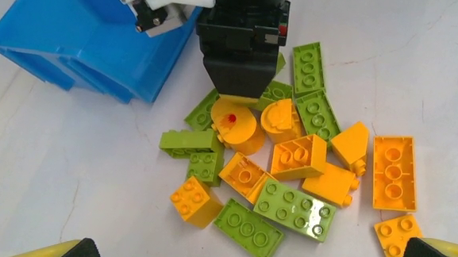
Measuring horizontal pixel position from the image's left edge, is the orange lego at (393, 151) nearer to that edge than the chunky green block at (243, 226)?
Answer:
No.
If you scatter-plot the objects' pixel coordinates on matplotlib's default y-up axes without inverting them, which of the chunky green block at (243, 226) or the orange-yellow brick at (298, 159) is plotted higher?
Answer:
The chunky green block.
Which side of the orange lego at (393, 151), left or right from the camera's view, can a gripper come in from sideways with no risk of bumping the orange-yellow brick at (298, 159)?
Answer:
Right.
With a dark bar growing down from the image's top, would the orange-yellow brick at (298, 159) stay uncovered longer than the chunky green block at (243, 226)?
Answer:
No.
